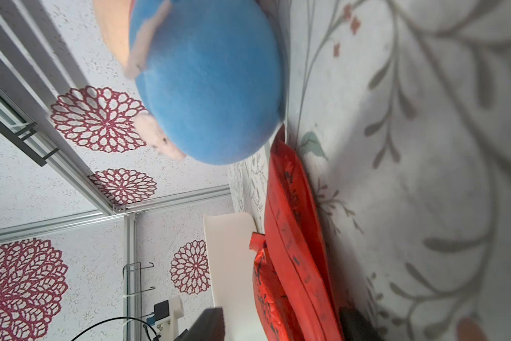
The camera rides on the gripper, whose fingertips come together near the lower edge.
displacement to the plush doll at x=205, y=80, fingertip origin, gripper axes Left 3.1 centimeters; up 7.8 centimeters; forward 4.1 centimeters
